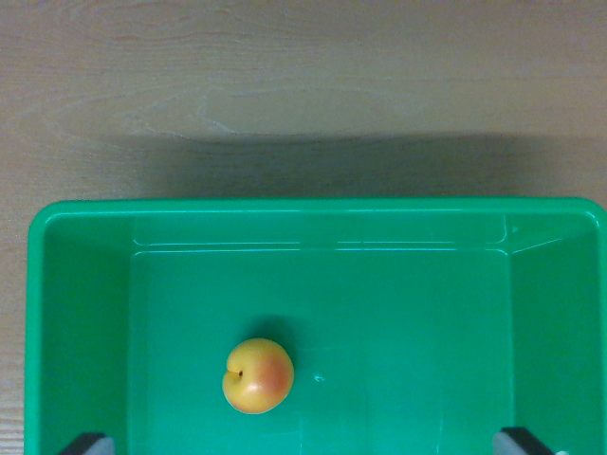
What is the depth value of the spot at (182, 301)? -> 528 millimeters
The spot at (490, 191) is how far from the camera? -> 534 millimeters
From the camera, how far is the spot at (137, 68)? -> 544 millimeters
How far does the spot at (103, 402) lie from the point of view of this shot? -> 487 millimeters
